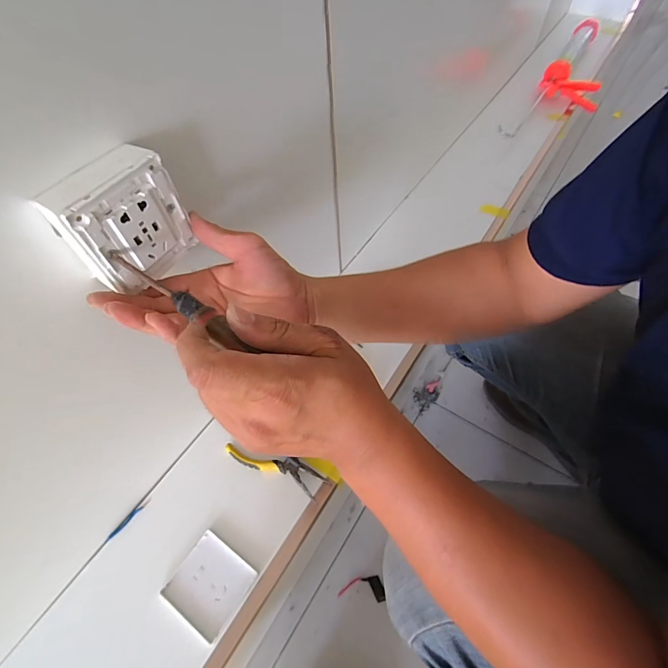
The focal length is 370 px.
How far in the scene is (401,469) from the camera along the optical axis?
0.777ft

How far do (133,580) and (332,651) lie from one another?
325 millimetres

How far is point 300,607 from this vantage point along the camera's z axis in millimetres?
608

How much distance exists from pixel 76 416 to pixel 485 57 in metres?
1.375

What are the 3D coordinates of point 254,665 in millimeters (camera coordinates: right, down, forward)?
(-122, 507, 573)

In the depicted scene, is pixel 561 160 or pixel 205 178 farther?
pixel 561 160

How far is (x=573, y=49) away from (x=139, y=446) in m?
1.425

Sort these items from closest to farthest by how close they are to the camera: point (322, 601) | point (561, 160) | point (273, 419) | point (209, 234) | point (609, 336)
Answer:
point (273, 419)
point (209, 234)
point (609, 336)
point (322, 601)
point (561, 160)

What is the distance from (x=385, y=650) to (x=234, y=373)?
0.619 meters

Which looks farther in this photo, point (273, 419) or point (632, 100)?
point (632, 100)

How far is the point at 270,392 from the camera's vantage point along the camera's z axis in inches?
8.10

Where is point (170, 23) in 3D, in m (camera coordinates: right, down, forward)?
(-0.157, -0.298, 0.360)

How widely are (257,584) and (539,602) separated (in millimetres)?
374

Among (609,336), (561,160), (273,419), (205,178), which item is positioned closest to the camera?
(273,419)

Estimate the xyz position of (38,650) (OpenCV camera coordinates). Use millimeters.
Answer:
(-346, 371, 438)

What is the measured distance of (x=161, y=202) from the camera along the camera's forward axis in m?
0.296

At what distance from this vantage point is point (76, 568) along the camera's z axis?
48.6cm

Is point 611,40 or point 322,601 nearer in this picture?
point 322,601

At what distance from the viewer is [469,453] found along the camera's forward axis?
686 mm

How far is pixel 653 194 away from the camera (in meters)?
0.237

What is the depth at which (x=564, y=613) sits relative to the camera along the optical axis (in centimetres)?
20.3

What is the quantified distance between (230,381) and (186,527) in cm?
40.9

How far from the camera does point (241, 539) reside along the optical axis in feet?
1.631
